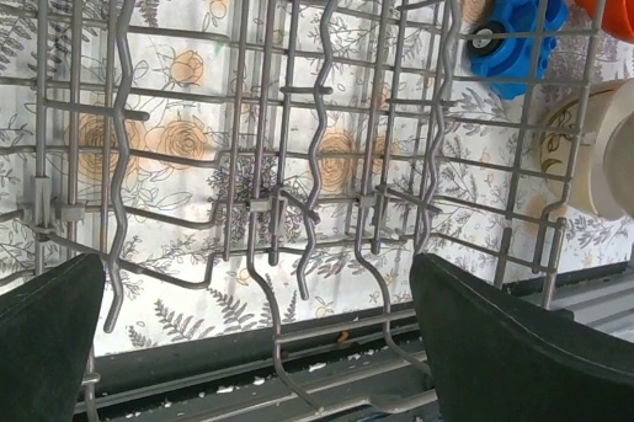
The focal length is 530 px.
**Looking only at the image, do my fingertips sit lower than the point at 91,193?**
yes

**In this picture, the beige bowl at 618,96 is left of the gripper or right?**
right

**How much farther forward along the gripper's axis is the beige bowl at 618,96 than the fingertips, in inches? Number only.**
9.0

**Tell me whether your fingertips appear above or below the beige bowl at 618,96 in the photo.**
below

